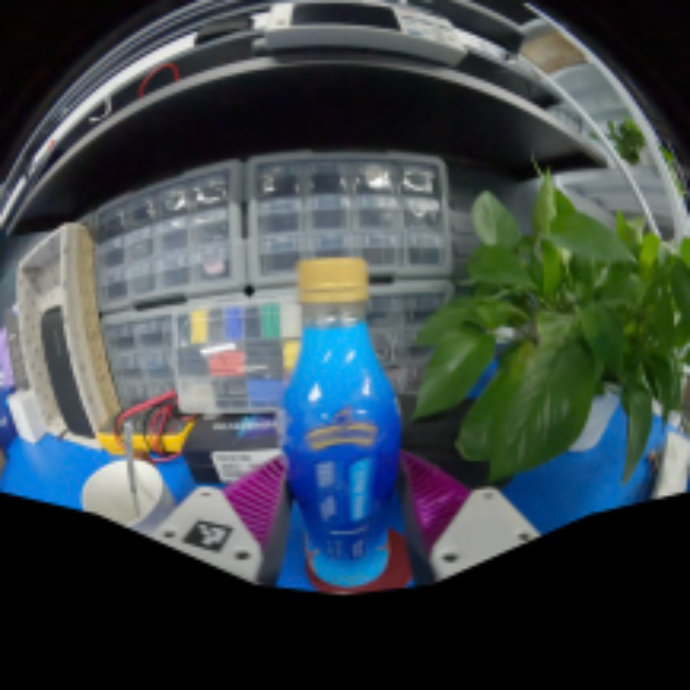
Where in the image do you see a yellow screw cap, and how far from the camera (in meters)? column 332, row 281, 0.102 m
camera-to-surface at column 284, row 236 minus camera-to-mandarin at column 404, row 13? Mandarin not found
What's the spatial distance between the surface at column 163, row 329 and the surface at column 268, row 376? 0.185 m
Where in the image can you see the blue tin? Not found
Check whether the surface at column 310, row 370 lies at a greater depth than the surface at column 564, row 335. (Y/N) N
